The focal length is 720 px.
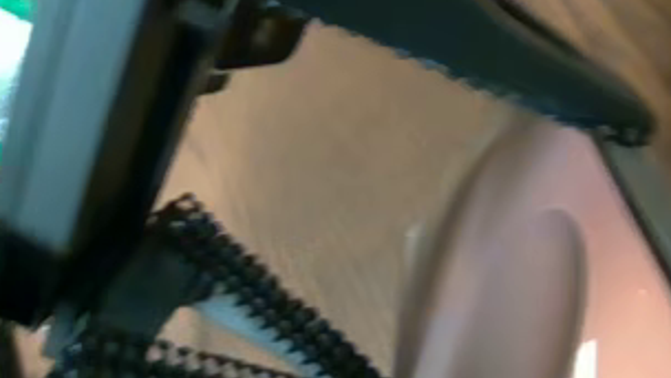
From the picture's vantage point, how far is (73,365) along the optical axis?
0.429 ft

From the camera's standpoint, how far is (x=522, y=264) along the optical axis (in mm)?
120

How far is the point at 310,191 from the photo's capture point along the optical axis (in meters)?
0.382

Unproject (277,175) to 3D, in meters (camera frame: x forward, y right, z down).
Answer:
(0.399, -0.033, -0.007)

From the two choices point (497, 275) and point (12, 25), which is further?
point (497, 275)

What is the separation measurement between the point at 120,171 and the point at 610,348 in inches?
3.16

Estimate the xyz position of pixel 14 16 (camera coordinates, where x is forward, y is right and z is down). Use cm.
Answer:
(8.9, -4.0, -2.2)

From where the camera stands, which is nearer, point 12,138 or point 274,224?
point 12,138

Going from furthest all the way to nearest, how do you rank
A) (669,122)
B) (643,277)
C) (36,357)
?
(36,357) → (669,122) → (643,277)

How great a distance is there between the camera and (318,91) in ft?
1.308

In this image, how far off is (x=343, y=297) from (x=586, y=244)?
0.843ft

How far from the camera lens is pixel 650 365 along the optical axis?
0.233ft

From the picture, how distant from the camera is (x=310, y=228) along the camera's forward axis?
37.4 cm

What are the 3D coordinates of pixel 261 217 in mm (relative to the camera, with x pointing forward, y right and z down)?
(396, -41, 16)

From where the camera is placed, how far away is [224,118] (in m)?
0.438

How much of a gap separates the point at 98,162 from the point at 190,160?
0.351 m

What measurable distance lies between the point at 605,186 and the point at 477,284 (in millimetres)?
44

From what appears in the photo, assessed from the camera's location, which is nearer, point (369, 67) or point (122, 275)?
point (122, 275)

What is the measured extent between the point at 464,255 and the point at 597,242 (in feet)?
0.212

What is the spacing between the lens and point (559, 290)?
100mm

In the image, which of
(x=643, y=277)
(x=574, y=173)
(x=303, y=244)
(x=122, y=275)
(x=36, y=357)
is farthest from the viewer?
(x=36, y=357)

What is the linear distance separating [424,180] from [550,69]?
24.2 centimetres

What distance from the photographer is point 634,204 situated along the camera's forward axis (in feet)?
0.296
